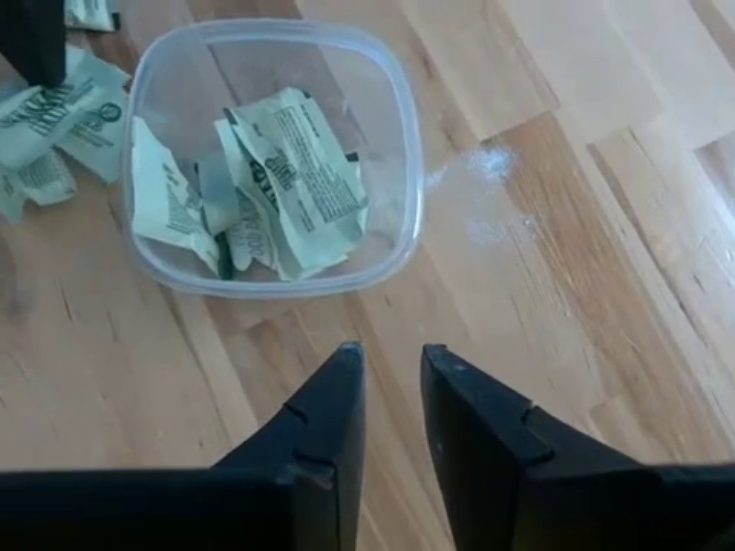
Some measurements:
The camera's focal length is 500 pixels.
Depth-wise, of the surface at [571, 320] and the surface at [14, 433], the nearer is the surface at [14, 433].
From the lens, the surface at [431, 202] is about 20.7 centimetres away.
The surface at [14, 433] and the surface at [431, 202] are 17.8 centimetres apart.
The surface at [106, 420] has a depth from the camera of 17.4 centimetres.
Measured from the camera, the closer of the surface at [340, 54] and the surface at [68, 248] is the surface at [68, 248].
